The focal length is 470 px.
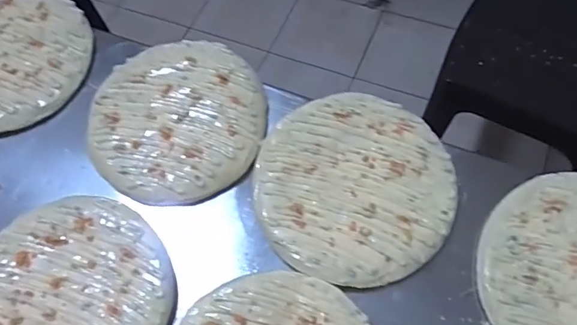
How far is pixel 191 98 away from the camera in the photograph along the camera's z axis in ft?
1.73

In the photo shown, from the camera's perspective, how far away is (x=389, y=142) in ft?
1.62

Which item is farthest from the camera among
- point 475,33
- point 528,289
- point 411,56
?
point 411,56

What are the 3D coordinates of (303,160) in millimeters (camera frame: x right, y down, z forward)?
(15, -2, 495)

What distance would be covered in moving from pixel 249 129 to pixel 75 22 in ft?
0.87

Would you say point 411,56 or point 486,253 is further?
point 411,56

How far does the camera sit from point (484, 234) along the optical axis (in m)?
0.46

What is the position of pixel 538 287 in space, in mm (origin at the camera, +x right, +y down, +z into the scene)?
(224, 112, 424)

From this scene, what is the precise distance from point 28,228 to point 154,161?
0.466 feet

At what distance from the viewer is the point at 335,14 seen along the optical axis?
1.62m

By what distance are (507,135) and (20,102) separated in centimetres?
122.1

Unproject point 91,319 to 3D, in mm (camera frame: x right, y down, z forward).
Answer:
(-184, 146, 442)

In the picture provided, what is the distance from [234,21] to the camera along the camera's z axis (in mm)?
1611

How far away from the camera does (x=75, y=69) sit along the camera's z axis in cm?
55.7

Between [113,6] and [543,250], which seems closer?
[543,250]

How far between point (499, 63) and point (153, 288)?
32.31 inches

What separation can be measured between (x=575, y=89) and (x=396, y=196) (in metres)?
0.70

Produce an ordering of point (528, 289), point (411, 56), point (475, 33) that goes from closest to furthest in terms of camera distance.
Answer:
point (528, 289) < point (475, 33) < point (411, 56)

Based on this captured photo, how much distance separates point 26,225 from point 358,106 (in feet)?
1.20

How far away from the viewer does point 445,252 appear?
464 mm

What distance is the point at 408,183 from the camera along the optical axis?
1.559 feet

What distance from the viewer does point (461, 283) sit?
1.477 feet

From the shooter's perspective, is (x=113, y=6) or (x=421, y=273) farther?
(x=113, y=6)
